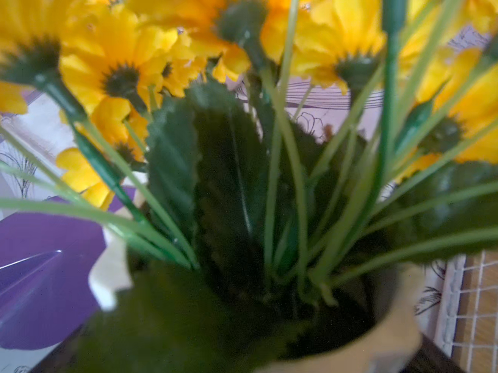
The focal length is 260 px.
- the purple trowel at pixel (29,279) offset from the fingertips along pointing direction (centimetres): 3.1
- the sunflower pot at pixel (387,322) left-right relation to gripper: right
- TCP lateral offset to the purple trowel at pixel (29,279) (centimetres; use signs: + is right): -11.2
